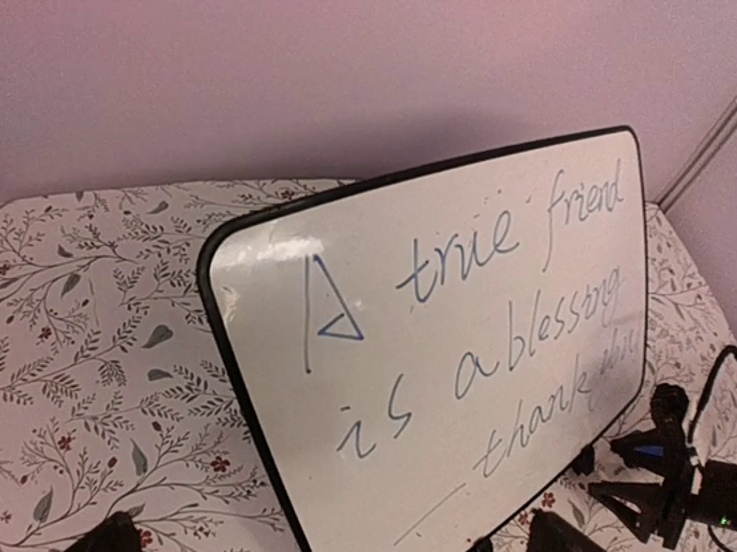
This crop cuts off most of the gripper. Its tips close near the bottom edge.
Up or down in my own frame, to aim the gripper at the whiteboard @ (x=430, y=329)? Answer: Move down.
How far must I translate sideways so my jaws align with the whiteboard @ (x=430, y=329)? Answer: Should be 5.5 cm to the right.
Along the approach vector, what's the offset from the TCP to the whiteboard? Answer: The whiteboard is 16.5 cm ahead.
